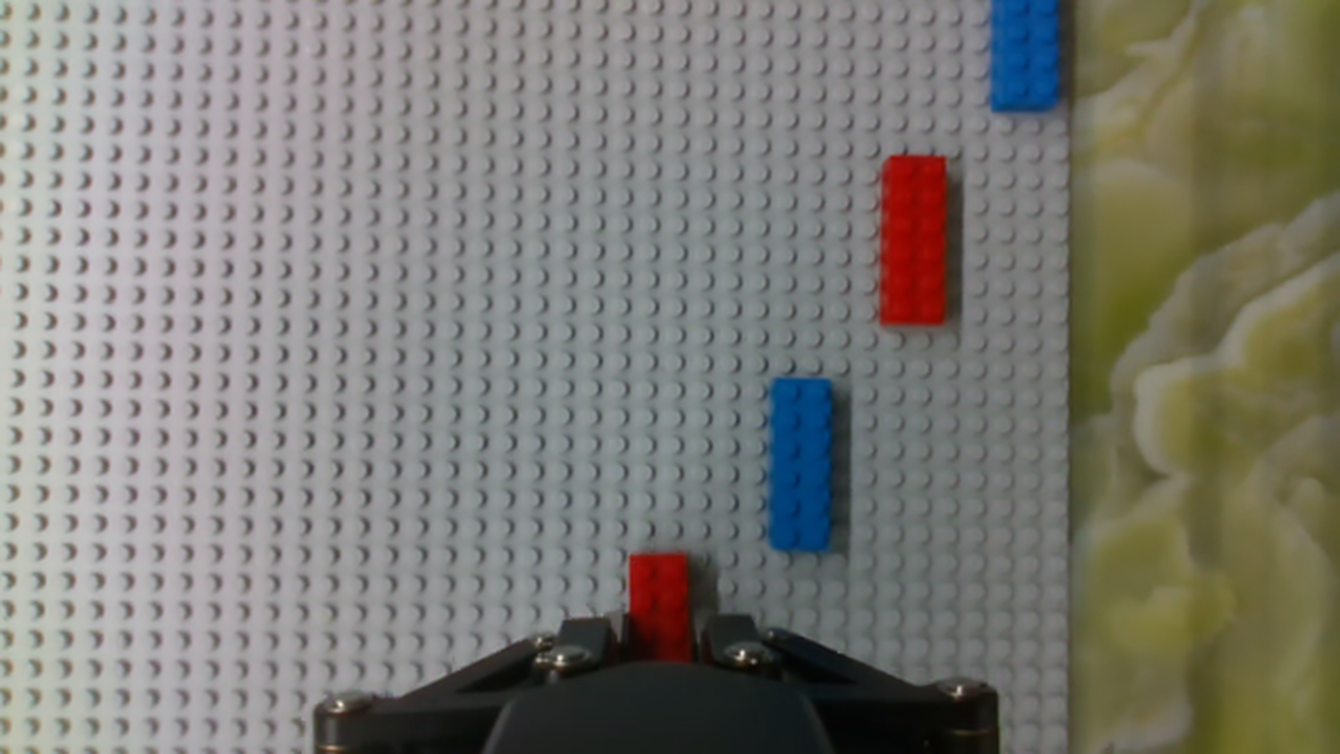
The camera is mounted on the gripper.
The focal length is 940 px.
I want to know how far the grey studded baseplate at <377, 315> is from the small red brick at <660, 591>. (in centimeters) 11.0 centimeters
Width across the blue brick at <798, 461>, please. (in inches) 0.7 inches
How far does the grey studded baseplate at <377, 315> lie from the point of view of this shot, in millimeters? 265 millimeters
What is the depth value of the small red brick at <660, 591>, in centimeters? 25.6 centimeters
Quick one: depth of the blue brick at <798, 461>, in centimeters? 26.0 centimeters
